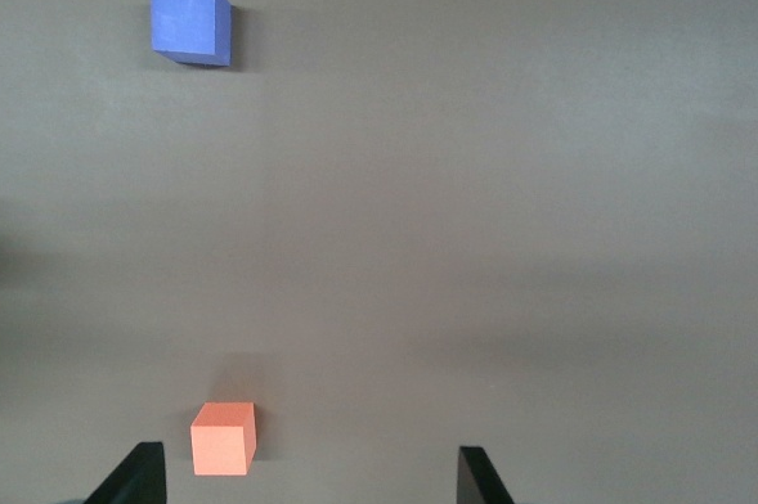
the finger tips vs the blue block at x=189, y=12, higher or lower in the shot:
lower
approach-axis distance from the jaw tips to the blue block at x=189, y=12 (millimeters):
328
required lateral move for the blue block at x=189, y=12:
left
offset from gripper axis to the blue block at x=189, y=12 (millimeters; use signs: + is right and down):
-134, -267
